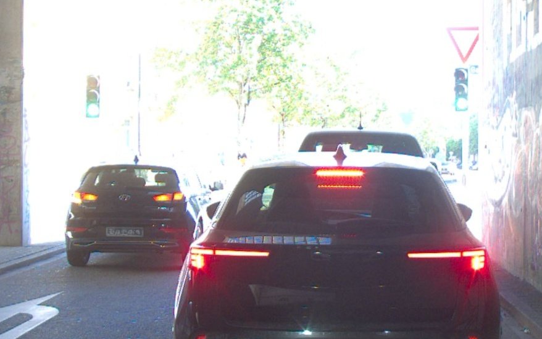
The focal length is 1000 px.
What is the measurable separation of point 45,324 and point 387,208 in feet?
16.6

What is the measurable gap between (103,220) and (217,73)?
1637 inches

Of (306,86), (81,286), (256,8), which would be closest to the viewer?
(81,286)

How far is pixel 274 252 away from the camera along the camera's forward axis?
5057mm

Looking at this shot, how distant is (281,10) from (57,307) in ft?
150

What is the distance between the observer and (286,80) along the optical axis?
60.7m

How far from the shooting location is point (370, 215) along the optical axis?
16.6 ft

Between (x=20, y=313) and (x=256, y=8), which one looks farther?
(x=256, y=8)

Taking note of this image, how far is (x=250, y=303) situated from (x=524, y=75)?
7.78 m

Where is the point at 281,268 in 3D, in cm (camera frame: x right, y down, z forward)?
(5, 47, 498)

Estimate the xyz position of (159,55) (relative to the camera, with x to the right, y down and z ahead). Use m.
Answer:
(-6.23, -6.14, 57.29)

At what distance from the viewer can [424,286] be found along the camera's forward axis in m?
4.99

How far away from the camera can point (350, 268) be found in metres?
4.95

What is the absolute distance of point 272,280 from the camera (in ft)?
16.2

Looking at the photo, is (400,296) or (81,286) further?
(81,286)

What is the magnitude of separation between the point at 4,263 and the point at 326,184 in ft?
31.0

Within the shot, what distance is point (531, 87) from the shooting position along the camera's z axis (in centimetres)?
1155

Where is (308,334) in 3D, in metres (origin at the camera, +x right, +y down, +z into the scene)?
(0.19, 0.77, 4.92)

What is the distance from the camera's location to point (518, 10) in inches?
487

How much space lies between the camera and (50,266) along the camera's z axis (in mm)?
13949

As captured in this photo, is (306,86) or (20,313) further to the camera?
(306,86)

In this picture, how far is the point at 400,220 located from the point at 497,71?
9587mm

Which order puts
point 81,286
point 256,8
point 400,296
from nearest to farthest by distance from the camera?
point 400,296 < point 81,286 < point 256,8
